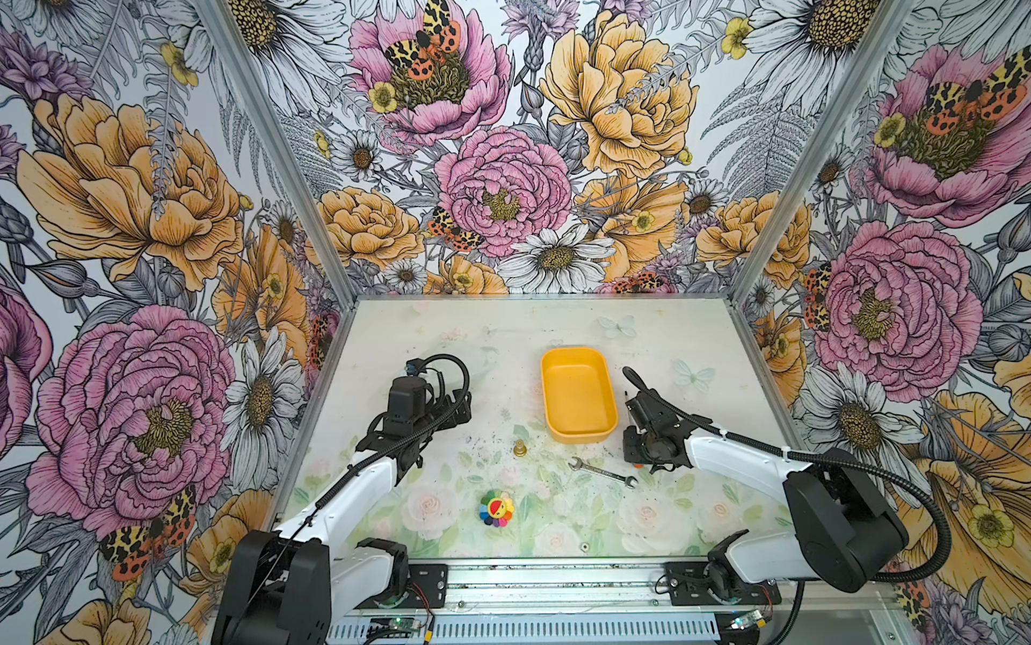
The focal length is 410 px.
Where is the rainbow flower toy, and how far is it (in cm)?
(498, 507), 83.3 cm
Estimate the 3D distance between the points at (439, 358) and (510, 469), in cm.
31.5
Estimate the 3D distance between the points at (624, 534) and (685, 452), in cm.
28.2
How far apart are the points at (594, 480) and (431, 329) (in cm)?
60.1
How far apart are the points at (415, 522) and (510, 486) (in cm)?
20.5
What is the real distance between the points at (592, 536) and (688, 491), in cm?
23.2
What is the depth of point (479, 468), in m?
0.90
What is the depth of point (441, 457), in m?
0.92
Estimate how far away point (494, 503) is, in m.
0.84
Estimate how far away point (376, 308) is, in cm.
123.3
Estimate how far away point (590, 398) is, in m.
1.02
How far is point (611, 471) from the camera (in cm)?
89.8
